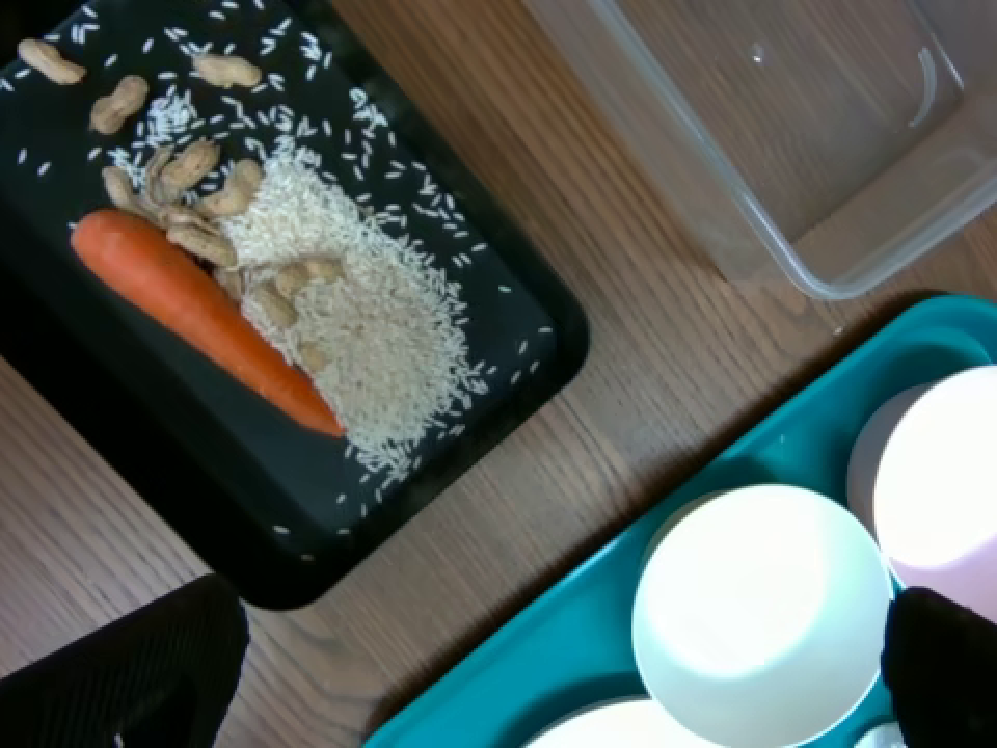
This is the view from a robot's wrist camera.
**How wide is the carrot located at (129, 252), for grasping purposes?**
About 24 mm.

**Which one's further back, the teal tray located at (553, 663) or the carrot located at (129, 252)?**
The teal tray.

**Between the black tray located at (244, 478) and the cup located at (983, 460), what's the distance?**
About 355 mm.

